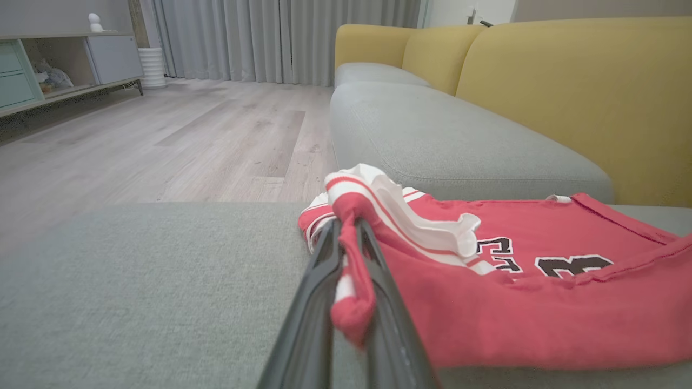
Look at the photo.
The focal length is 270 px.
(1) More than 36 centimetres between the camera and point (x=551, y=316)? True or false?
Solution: False.
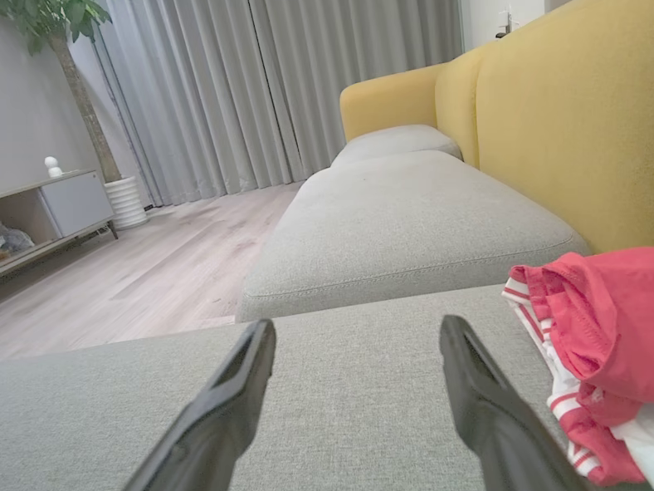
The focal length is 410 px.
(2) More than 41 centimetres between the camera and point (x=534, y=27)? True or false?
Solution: True.
